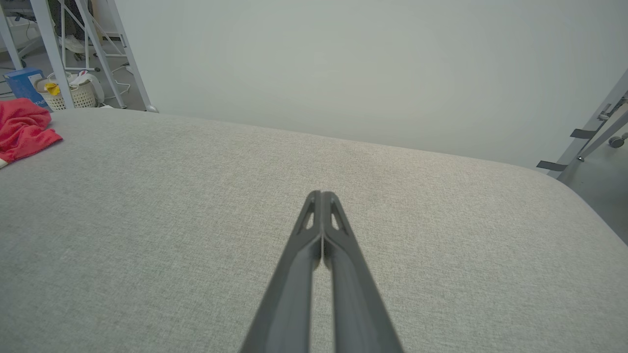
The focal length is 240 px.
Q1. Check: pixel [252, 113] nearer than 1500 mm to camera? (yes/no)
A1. Yes.

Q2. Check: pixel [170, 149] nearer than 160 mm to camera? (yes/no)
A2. No.

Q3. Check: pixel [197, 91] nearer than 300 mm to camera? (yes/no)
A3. No.

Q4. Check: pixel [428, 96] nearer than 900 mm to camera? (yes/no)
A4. Yes.

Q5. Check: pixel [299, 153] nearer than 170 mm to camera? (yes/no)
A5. No.

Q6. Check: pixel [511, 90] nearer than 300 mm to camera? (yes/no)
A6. No.

